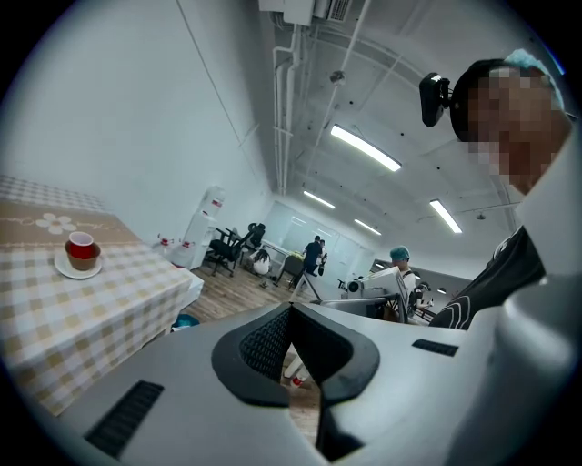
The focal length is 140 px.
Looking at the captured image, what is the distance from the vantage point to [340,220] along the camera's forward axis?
201.06 inches

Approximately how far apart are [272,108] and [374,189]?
3.48m

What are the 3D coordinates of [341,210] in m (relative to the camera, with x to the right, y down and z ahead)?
(2.027, -0.873, 5.158)

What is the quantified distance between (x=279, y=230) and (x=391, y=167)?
390.1cm

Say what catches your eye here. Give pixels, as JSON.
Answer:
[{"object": "table", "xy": [65, 313]}, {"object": "red cup", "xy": [80, 248]}]

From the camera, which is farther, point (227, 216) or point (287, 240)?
point (287, 240)

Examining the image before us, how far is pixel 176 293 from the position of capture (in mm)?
419

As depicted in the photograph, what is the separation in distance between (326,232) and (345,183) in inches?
74.10

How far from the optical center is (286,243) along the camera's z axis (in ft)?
16.23

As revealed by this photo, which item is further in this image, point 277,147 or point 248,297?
point 277,147

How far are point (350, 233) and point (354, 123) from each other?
3830mm

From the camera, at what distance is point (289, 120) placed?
1.79 metres

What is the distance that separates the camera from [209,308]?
4.378ft

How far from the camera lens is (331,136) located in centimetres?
269.9

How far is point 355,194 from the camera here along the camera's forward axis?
14.674 ft

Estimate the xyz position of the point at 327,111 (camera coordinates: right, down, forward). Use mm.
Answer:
(551, -1761, 1567)

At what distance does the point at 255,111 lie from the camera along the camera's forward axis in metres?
1.78
